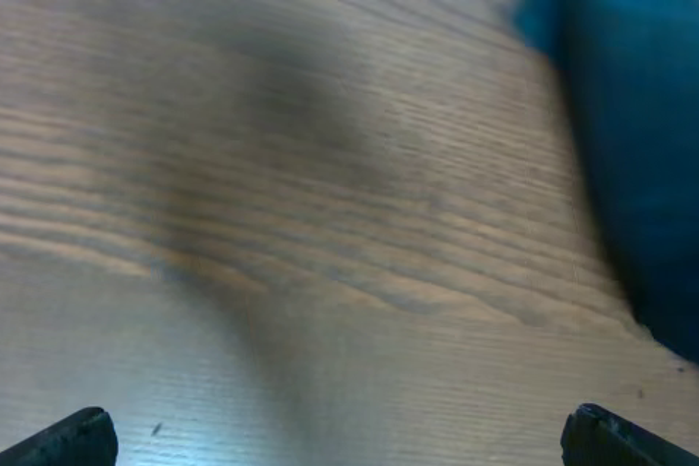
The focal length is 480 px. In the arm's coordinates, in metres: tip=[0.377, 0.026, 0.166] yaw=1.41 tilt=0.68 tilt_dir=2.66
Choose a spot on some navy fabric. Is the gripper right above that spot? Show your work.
Navy fabric: at (683, 70)
Going straight down, the gripper lands at: (261, 379)
Offset right in the picture ~ 0.314 m
Offset up in the picture ~ 0.232 m
Picture right, in the arm's axes = (cos(yaw), sin(yaw)) = (cos(1.41), sin(1.41)) = (0.160, 0.987)
Picture up, in the arm's axes = (-sin(yaw), cos(yaw)) = (-0.987, 0.160)
Move = offset right * picture right + offset up * picture up = 0.314 * (0.160, 0.987) + 0.232 * (-0.987, 0.160) = (-0.179, 0.347) m
Goal = tip + move = (0.377, 0.026) + (-0.179, 0.347) = (0.198, 0.373) m
Distance to move = sqrt((-0.179)**2 + 0.347**2) = 0.390 m
Lined up (within 0.02 m)? 0.390 >= 0.02, so no
